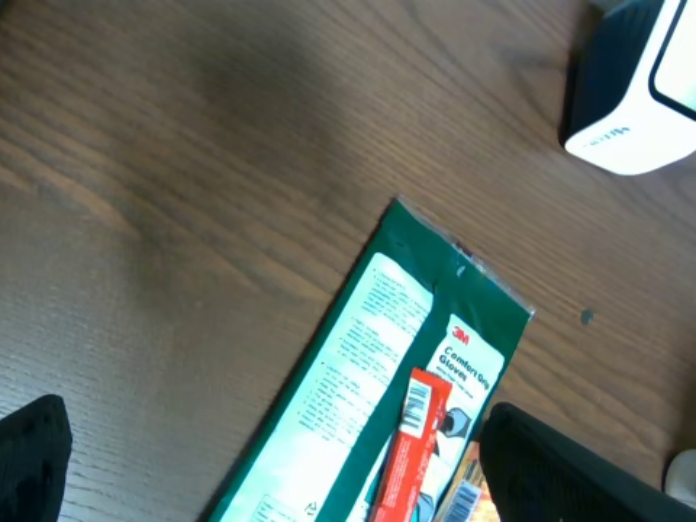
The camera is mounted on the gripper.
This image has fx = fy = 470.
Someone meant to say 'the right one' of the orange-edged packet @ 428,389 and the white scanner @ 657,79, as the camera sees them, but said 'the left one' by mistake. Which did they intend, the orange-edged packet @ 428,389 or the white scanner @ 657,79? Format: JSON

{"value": "the white scanner"}

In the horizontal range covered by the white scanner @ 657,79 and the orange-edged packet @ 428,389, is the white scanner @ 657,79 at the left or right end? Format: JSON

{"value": "right"}

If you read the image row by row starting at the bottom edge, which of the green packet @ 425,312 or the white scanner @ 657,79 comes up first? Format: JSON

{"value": "the green packet"}

